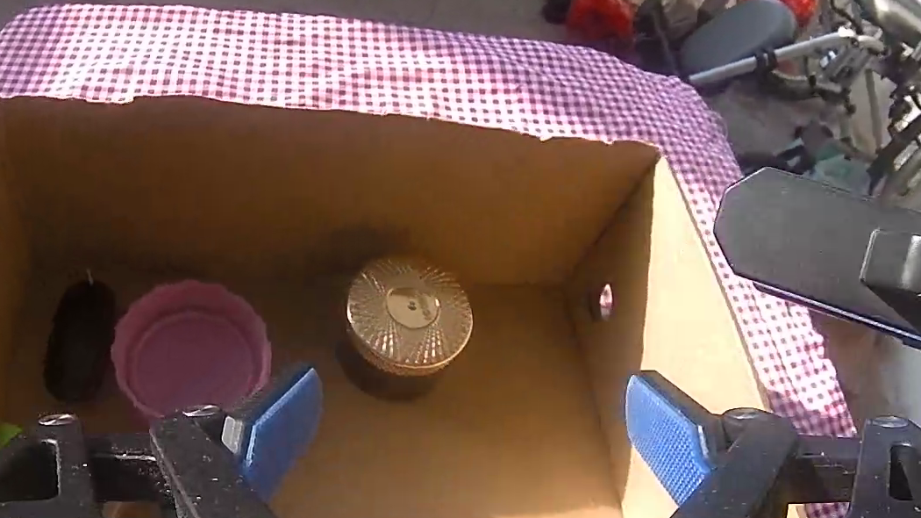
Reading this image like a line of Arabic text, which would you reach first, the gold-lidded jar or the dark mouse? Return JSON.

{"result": "the gold-lidded jar"}

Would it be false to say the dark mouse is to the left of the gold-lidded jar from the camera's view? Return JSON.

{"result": "no"}

